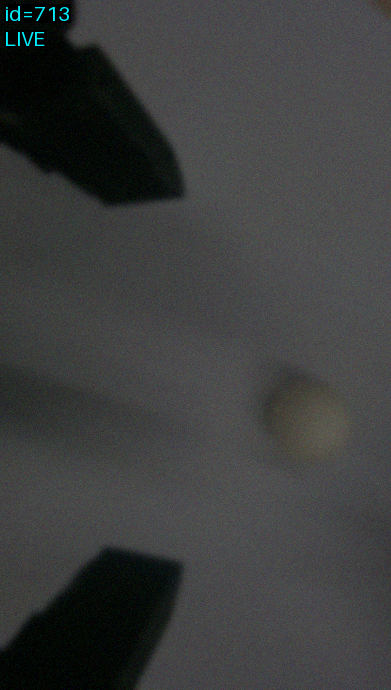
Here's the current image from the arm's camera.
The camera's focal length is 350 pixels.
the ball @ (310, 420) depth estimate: 16.8 cm.
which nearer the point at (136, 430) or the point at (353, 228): The point at (136, 430).
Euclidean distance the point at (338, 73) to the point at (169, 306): 22.7 cm.
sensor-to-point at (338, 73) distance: 25.9 cm.
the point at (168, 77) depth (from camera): 20.8 cm.
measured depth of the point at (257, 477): 19.5 cm.
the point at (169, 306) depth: 19.0 cm.
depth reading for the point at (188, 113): 21.0 cm.
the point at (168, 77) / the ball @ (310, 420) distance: 21.2 cm.
